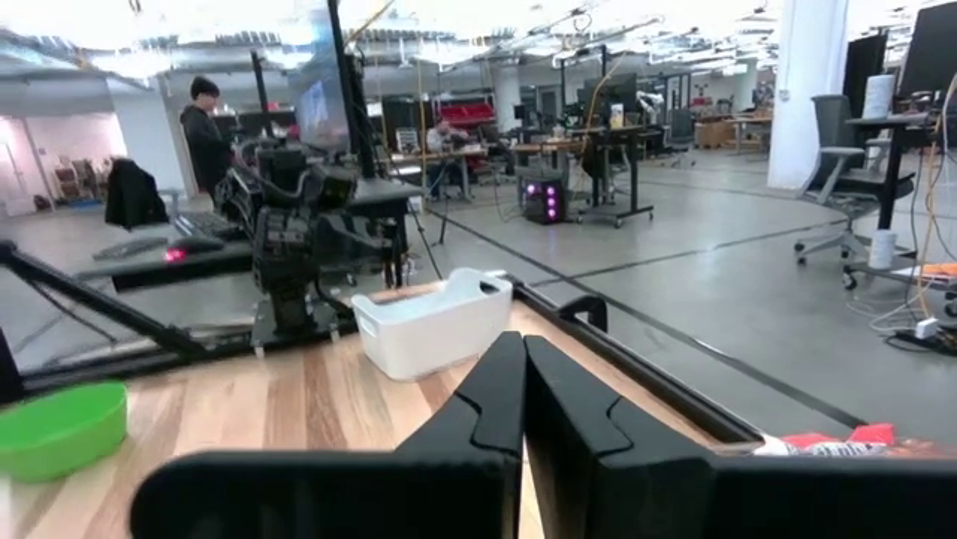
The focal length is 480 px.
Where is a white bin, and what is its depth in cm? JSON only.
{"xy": [423, 331], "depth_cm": 57.1}
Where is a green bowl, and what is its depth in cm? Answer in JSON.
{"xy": [48, 454], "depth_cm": 45.8}
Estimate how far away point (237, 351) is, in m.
0.703
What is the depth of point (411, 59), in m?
5.238
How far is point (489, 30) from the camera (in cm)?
523.2
